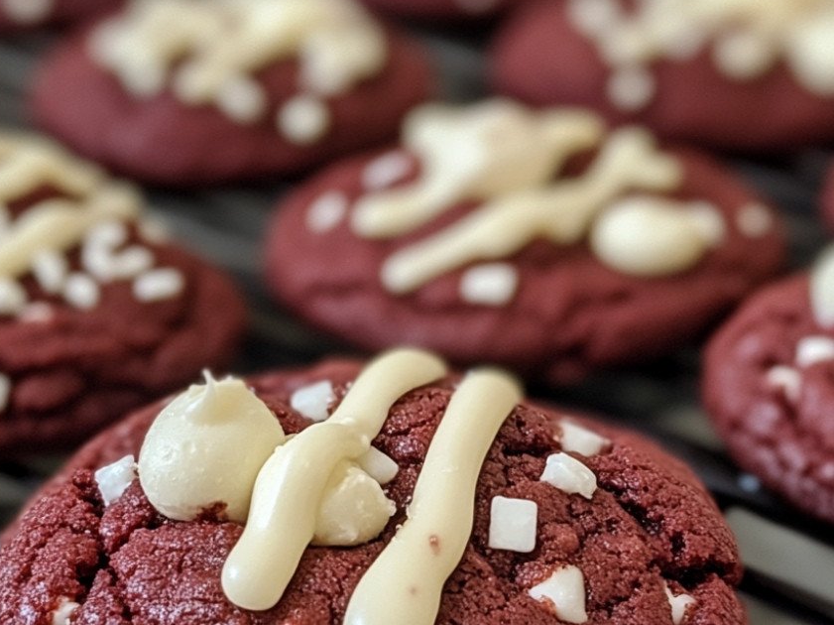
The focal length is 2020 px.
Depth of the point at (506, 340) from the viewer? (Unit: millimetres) 269 mm.
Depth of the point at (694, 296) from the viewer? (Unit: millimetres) 274 mm.
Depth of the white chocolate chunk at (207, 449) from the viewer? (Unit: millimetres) 199 mm.
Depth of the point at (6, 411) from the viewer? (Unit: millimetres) 251 mm.
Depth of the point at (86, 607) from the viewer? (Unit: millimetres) 202 mm.
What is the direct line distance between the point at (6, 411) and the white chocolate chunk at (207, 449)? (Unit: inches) 2.3 in.
